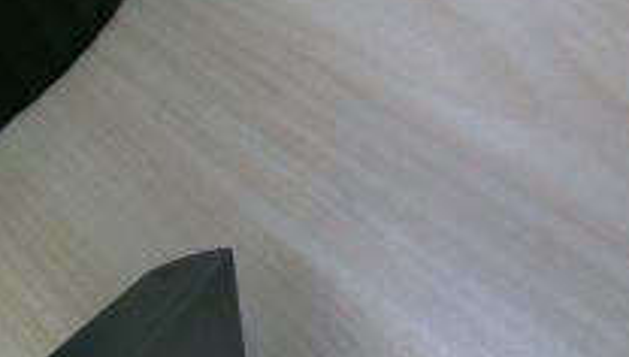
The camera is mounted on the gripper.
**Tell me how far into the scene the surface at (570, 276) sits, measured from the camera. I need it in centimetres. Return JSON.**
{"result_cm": 10.4}

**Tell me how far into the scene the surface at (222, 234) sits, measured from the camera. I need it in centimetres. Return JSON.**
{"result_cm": 12.1}

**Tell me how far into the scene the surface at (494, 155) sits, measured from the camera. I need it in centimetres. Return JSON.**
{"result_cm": 12.1}

